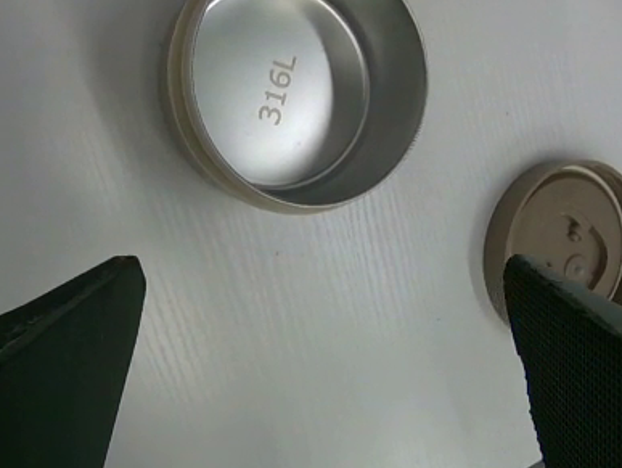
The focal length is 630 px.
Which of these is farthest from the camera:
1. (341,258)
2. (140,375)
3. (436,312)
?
(436,312)

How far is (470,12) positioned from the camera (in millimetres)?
344

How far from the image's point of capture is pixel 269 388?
324 mm

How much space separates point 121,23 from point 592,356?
0.791 feet

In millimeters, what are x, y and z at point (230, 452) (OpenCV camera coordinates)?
(-40, 108, 319)

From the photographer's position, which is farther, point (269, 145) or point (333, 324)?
point (333, 324)

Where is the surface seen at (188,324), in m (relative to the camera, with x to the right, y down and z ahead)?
(-0.058, 0.042, 0.302)

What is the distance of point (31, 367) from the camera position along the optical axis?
97 mm

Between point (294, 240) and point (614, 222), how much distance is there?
217 millimetres

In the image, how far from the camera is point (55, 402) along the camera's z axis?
4.16 inches

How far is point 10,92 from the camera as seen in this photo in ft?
0.844

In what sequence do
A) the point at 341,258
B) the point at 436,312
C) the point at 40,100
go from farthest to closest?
1. the point at 436,312
2. the point at 341,258
3. the point at 40,100

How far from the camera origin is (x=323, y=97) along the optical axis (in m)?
0.310

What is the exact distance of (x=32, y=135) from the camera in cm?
26.3

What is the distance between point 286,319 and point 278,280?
0.021 m

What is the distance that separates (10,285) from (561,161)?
0.306m

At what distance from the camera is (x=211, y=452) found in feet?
1.034

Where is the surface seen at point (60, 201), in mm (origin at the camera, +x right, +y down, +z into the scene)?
(-109, -14, 271)

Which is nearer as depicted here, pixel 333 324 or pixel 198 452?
pixel 198 452

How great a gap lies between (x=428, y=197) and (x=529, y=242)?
0.243ft

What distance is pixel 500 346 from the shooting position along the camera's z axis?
0.382 metres

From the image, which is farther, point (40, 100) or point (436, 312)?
point (436, 312)

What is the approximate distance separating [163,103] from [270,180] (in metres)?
0.062
